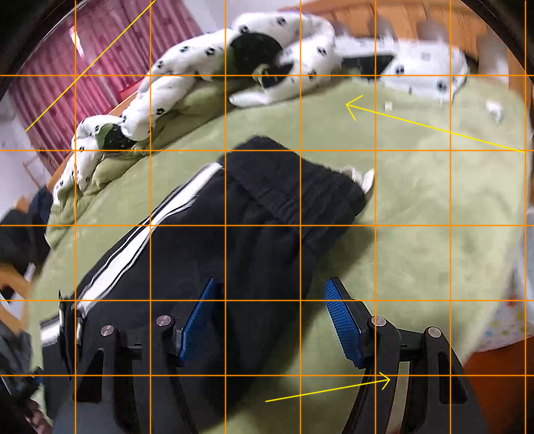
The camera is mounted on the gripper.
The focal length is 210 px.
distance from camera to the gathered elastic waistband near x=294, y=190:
5.3 inches.
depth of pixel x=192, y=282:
6.2 inches.
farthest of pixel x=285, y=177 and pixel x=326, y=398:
Pixel x=285, y=177.
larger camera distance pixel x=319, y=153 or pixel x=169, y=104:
Pixel x=169, y=104.
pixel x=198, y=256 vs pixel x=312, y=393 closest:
Pixel x=312, y=393.
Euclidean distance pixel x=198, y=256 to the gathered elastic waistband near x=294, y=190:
3.6 inches.
